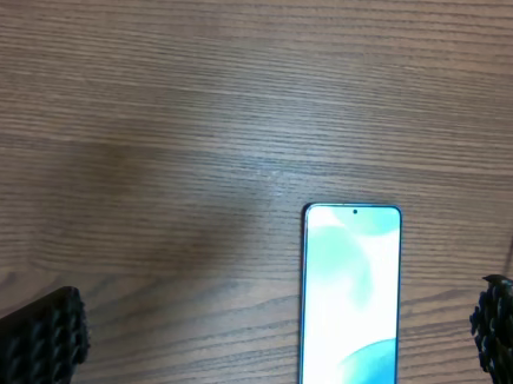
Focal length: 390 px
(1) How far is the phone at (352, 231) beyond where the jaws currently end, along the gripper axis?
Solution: 16.2 cm
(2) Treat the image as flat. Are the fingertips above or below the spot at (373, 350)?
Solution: above
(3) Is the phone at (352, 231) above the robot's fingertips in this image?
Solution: yes
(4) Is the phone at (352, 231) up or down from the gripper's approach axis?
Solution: down
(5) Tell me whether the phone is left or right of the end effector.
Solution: right
